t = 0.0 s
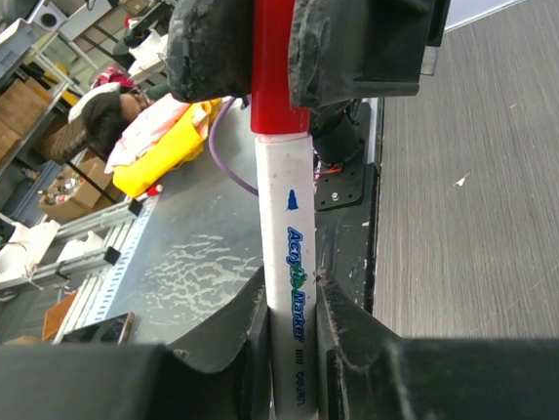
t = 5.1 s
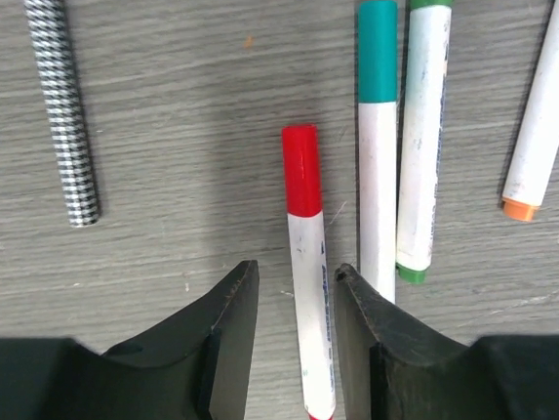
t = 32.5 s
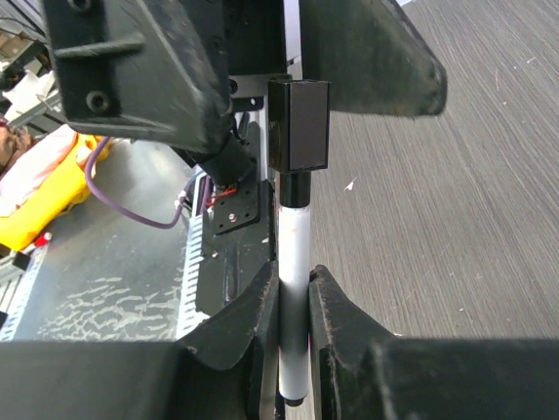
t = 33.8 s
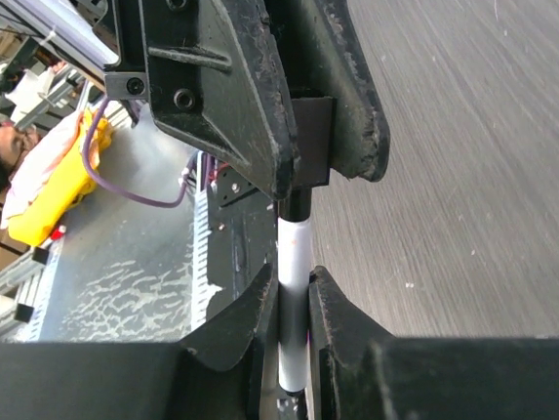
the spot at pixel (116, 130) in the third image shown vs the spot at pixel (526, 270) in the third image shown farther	The spot at pixel (526, 270) in the third image shown
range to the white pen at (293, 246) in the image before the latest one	12 cm
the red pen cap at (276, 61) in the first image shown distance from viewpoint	8 cm
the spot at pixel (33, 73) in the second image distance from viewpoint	15 cm
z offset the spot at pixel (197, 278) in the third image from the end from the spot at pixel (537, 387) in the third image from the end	13 cm
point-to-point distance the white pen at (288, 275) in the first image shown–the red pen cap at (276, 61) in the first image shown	5 cm
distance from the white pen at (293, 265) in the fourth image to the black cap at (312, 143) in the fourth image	4 cm
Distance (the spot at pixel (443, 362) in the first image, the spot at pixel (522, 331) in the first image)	37 cm
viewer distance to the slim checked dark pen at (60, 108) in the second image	14 cm
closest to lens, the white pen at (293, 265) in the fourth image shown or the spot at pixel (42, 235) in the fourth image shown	The white pen at (293, 265) in the fourth image shown
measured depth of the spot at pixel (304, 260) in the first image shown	10 cm
